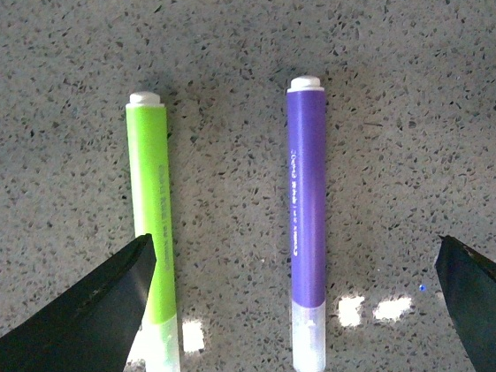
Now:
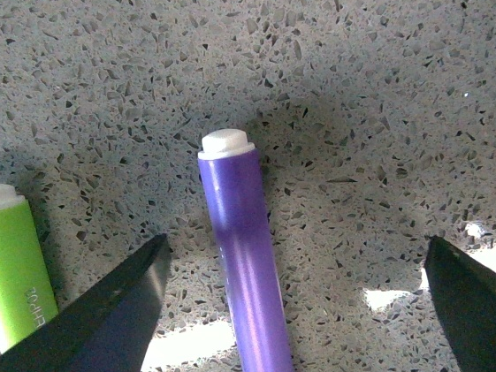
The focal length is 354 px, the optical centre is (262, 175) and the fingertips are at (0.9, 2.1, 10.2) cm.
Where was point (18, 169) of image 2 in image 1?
[160, 86]
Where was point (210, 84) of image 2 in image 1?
[298, 47]
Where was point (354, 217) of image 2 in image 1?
[378, 150]
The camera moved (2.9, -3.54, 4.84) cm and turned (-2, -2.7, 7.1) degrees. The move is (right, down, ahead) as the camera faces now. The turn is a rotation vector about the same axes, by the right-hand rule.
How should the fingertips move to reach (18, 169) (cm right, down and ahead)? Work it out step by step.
In image 1: (160, 86)
Lens distortion: small
With the camera's turn undone = (160, 86) rotated by (2, 2.7, -7.1) degrees = (166, 86)
Shift in x = 166 − 18 = 148 px
Pixels from centre = 166 − 262 = -96 px
Depth = (focal length × move right − pixels from centre × move ahead) / shift = (354 × 2.9 − (-96) × 4.84) / 148 = (1026.6 − (-464.64)) / 148 = 1491.24 / 148 = 10.1 cm
Right of the camera = (x − centre x) × depth / focal length = (18 − 262) × 10.1 / 354 = -7.0 cm
Down from the camera = (y − centre y) × depth / focal length = (169 − 175) × 10.1 / 354 = -0.2 cm
From the fingertips = (right, down, depth) − fingertips = (-7.0, -0.2, 10.1) − (0.9, 2.1, 10.2) = (-7.9, -2.3, -0.1) cm
Would closing now pinch that exact spot? no
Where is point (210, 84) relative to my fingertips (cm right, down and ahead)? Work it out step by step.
In image 1: (298, 47)
Lens distortion: small
With the camera's turn undone = (298, 47) rotated by (2, 2.7, -7.1) degrees = (298, 28)
Shift in x = 298 − 210 = 88 px
Pixels from centre = 298 − 262 = 36 px
Depth = (focal length × move right − pixels from centre × move ahead) / shift = (354 × 2.9 − 36 × 4.84) / 88 = (1026.6 − 174.24) / 88 = 852.36 / 88 = 9.7 cm
Right of the camera = (x − centre x) × depth / focal length = (210 − 262) × 9.7 / 354 = -1.4 cm
Down from the camera = (y − centre y) × depth / focal length = (84 − 175) × 9.7 / 354 = -2.5 cm
From the fingertips = (right, down, depth) − fingertips = (-1.4, -2.5, 9.7) − (0.9, 2.1, 10.2) = (-2.3, -4.6, -0.5) cm
Would closing now pinch that exact spot? no
